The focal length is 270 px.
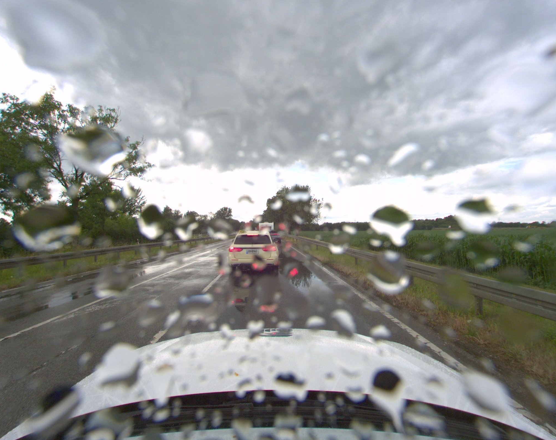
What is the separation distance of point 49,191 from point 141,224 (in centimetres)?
1974

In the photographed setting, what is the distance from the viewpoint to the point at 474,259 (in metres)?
14.4

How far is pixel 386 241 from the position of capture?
25.0 m

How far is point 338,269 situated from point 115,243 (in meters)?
39.1

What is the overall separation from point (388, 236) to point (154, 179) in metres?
21.4

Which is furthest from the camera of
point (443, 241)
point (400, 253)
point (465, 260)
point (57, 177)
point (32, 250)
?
point (32, 250)

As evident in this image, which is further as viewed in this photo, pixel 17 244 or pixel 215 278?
pixel 17 244

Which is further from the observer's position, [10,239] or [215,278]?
[10,239]

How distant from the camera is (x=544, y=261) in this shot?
10.8 meters

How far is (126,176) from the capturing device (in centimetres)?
2085

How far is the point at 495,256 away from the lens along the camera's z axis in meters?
13.5

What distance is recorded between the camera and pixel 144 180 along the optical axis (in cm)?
2183

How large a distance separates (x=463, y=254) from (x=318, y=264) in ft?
31.1

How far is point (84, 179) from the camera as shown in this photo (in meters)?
17.1

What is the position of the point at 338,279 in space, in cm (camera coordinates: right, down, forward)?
(175, 175, 788)

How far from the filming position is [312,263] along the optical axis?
1146cm

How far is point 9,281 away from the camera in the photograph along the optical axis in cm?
807

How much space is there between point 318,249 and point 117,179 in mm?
16286

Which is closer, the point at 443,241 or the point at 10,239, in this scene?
the point at 443,241

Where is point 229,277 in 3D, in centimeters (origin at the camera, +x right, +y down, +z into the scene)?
(-157, 182, 845)

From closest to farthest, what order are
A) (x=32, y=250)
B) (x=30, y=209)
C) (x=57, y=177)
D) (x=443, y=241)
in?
(x=443, y=241), (x=57, y=177), (x=30, y=209), (x=32, y=250)

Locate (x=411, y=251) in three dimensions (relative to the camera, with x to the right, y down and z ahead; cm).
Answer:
(1014, 241, 2080)

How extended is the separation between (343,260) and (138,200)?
55244mm
